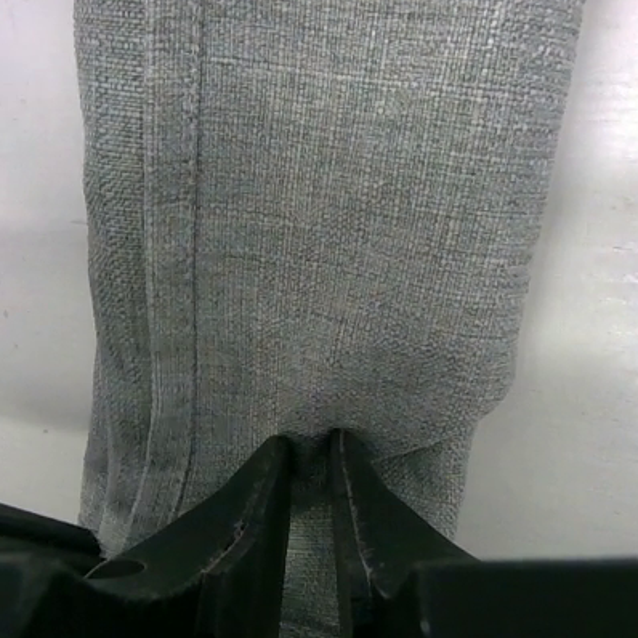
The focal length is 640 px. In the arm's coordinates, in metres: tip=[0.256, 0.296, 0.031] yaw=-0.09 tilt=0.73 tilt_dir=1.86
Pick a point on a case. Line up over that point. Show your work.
Case: pixel (331, 205)
Spot straight below the gripper: (311, 450)
Offset right in the picture ~ 0.009 m
Offset up in the picture ~ 0.056 m
Picture right, in the arm's axes = (cos(yaw), sin(yaw)) = (cos(-0.09), sin(-0.09)) = (0.996, -0.090)
Picture up, in the arm's axes = (-sin(yaw), cos(yaw)) = (0.090, 0.996)
Move = offset right * picture right + offset up * picture up = 0.009 * (0.996, -0.090) + 0.056 * (0.090, 0.996) = (0.014, 0.055) m
Goal = tip + move = (0.256, 0.296) + (0.014, 0.055) = (0.270, 0.351) m
Distance to move = sqrt(0.014**2 + 0.055**2) = 0.057 m
Already lined up (within 0.02 m)? 0.057 >= 0.02, so no
